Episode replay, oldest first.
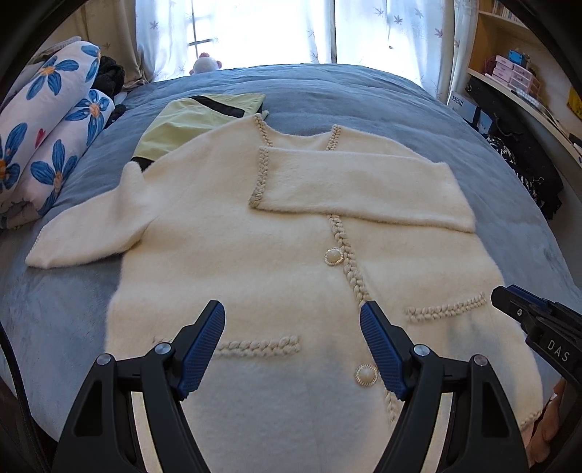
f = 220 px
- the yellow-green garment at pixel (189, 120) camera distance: 40.1 cm
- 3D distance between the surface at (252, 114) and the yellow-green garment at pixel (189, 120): 14.4 cm
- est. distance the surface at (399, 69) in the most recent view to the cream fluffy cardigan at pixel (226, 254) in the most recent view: 142.7 cm
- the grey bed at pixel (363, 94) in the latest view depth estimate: 59.7 cm
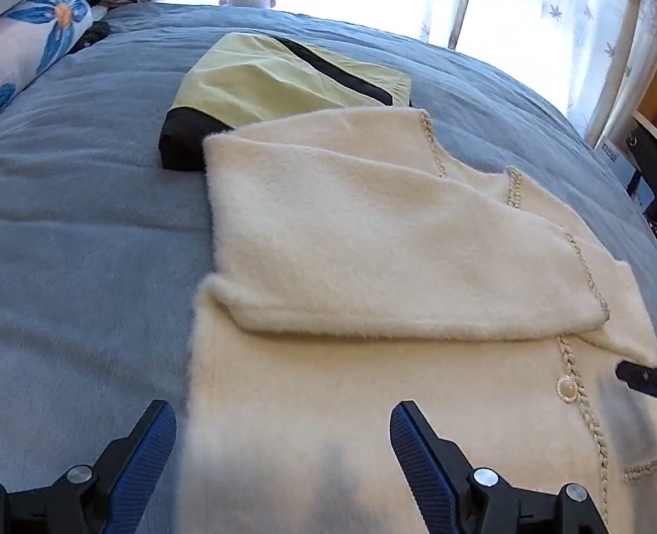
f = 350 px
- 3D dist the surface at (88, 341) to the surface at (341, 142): 26.5 cm
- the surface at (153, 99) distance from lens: 36.6 cm
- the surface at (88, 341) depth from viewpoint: 16.3 cm
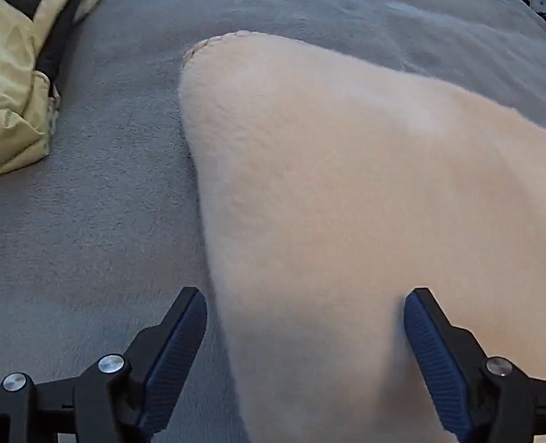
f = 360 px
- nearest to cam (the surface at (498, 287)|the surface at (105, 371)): the surface at (105, 371)
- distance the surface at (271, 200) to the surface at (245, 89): 6.5 cm
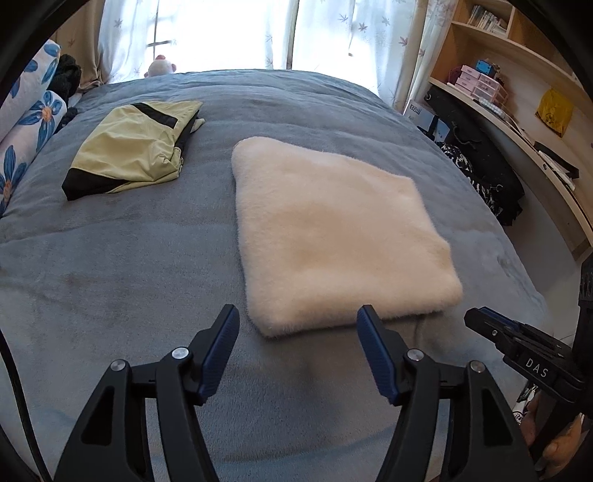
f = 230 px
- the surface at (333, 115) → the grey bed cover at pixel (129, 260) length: 64.6 cm
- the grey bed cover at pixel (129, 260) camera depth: 23.0 cm
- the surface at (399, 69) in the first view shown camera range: 88.3 cm
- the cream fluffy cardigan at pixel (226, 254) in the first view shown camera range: 24.9 cm
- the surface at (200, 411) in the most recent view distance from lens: 15.5 cm
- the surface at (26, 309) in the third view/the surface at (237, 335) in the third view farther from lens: the surface at (26, 309) in the third view
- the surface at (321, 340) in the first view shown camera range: 19.1 cm
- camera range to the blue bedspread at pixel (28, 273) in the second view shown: 17.9 cm
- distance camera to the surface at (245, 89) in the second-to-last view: 16.8 cm
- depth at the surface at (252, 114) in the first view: 40.7 cm
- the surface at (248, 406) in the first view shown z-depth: 15.2 cm
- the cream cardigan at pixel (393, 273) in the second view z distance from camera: 23.8 cm
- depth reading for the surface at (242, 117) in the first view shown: 37.9 cm
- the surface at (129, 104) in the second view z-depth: 35.3 cm
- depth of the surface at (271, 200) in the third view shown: 14.1 cm
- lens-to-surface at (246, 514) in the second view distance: 12.0 cm
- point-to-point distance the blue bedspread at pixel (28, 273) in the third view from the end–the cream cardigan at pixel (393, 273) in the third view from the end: 26.5 cm
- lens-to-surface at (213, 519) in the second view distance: 11.4 cm
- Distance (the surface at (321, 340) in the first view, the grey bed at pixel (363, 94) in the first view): 75.6 cm
